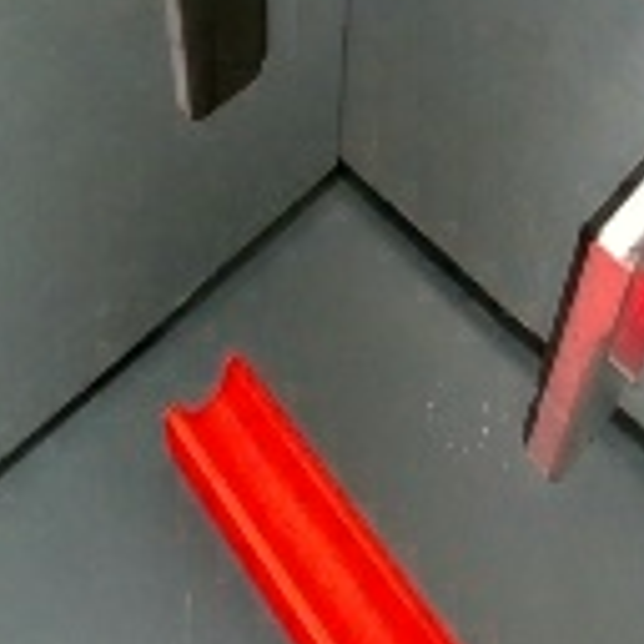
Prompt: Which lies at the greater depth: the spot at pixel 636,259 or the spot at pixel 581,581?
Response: spot at pixel 581,581

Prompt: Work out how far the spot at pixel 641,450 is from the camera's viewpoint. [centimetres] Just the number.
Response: 34.0

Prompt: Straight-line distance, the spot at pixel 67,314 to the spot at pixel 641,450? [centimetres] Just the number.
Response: 25.3

